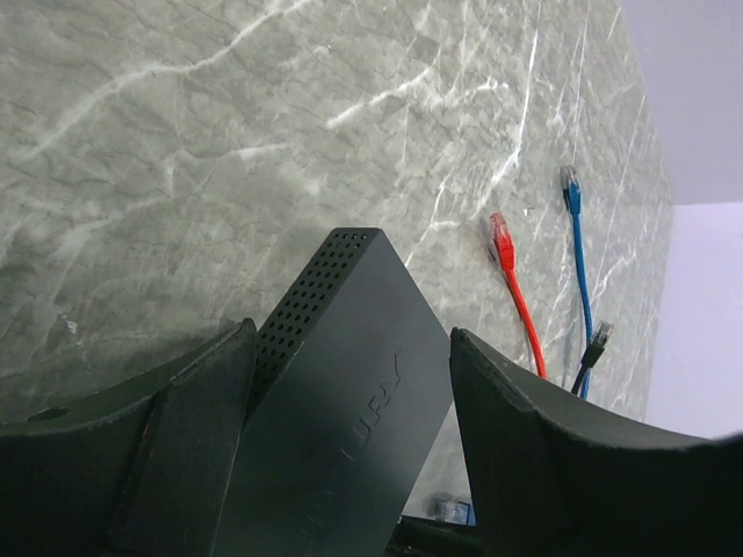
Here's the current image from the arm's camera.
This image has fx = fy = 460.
gripper tip distance to the switch at pixel (x=348, y=395): 0.025m
